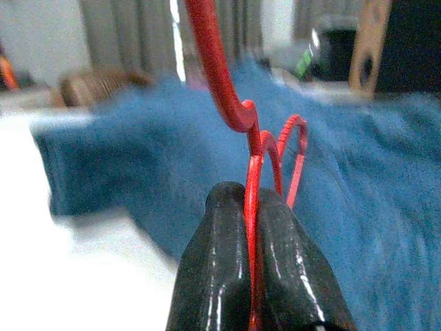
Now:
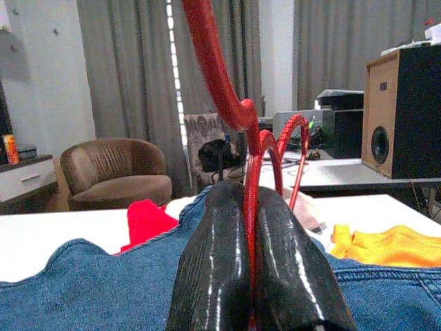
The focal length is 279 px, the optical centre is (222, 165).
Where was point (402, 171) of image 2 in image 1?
[381, 94]
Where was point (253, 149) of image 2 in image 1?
on the gripper
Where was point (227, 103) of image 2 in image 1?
on the gripper
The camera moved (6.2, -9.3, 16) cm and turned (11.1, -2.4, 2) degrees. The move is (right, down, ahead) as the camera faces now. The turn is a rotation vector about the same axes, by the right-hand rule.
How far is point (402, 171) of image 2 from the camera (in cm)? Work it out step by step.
Same point in image 1: (381, 94)
Lens distortion: small
Without the rotation = (381, 94) rotated by (-11.1, 2.4, -2) degrees = (390, 143)
Shift in y = 143 - 171 = -28 px
Pixels from centre = 143 - 165 = -22 px
Depth = (focal length × move down - pixels from centre × move ahead) / shift = (279 × (-9.3) - (-22) × 16) / (-28) = (-2594.7 - (-352)) / (-28) = -2242.7 / (-28) = 80.1 cm
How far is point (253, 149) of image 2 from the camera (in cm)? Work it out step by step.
Same point in image 1: it moves with the camera, so can't triangulate
Depth ≈ 9.0 cm
